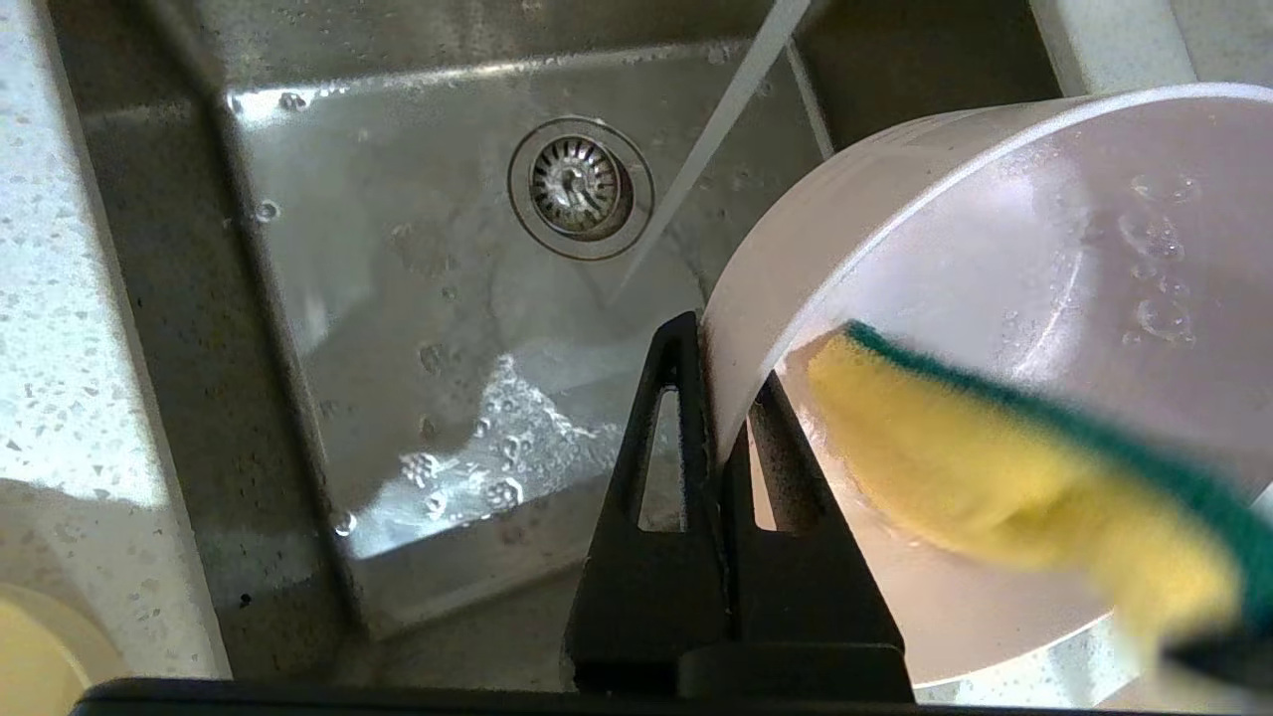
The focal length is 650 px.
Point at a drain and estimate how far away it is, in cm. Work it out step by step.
Position in the image: (581, 187)
Edge pixels: (509, 174), (651, 202)
Apparent size = sqrt((651 - 509)**2 + (202 - 174)**2) = 145 px
Actual size ~ 11.6 cm
Depth = focal length * actual size / apparent size = 650 * 11.6 / 145 = 52.0 cm
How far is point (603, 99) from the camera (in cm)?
53.4
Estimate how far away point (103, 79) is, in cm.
26.8
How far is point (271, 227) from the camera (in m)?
0.441
